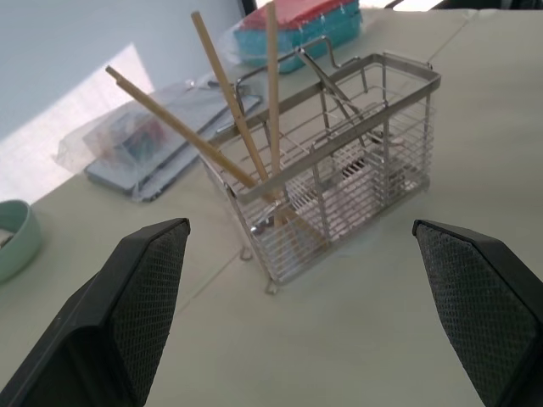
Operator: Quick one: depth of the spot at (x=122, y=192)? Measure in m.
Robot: 0.520
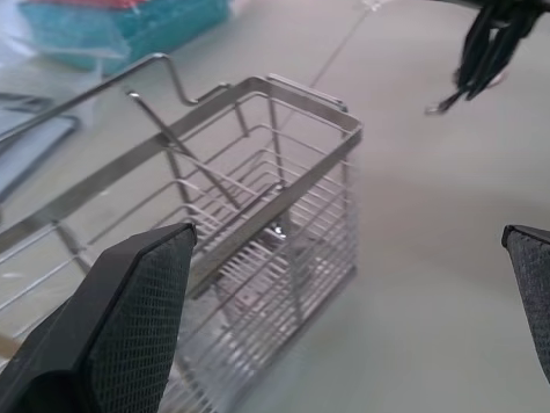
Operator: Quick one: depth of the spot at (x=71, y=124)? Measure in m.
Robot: 0.509
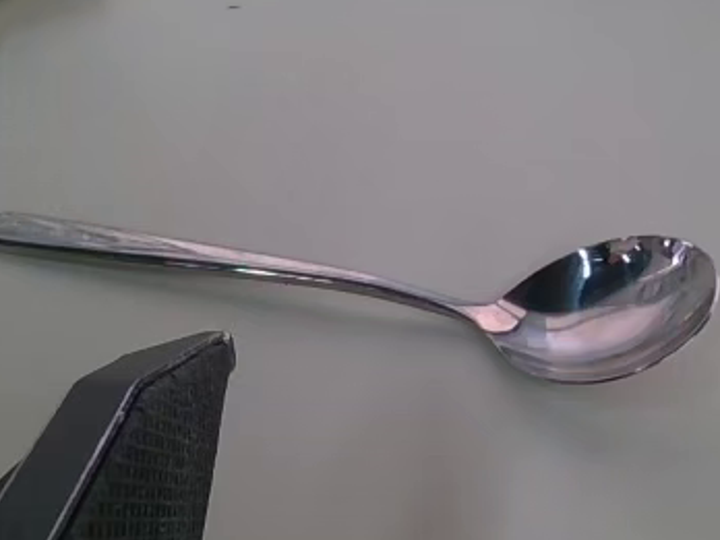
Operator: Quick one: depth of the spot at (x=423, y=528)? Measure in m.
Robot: 0.141
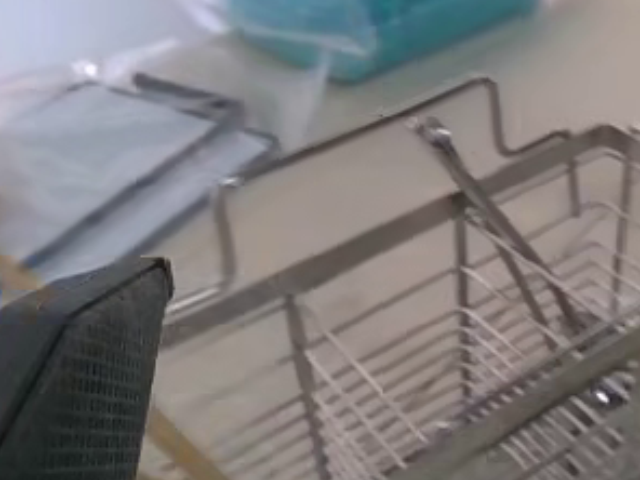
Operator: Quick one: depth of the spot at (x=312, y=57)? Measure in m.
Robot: 0.630
